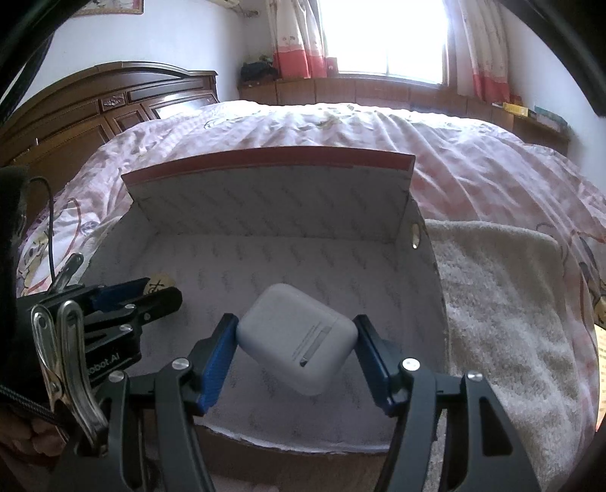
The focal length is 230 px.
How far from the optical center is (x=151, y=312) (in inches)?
4.98

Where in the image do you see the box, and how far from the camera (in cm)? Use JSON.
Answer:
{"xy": [265, 212], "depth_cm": 19.9}

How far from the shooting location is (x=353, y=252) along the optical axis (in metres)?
0.193

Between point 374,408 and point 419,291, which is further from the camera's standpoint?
point 419,291

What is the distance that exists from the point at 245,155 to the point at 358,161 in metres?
0.082

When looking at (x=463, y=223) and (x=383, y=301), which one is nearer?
(x=383, y=301)

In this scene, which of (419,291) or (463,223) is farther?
(463,223)

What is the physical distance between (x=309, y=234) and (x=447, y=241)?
0.136 meters

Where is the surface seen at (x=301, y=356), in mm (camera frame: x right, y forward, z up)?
(3, 93, -42)

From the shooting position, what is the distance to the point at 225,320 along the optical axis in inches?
4.23

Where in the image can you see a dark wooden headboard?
[95, 110]

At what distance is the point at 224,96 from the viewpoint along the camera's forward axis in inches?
64.86

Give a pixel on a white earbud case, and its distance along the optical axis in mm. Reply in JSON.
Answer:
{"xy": [297, 337], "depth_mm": 99}

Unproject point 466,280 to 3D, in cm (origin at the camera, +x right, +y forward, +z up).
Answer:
(14.9, 15.8, -1.8)

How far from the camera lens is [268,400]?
12.3 centimetres

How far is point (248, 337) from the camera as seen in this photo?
10.4 cm

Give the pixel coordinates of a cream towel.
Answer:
(504,303)

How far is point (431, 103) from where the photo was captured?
1489mm

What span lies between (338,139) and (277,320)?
0.335 m

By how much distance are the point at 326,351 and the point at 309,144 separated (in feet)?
1.101

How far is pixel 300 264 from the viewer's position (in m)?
0.192
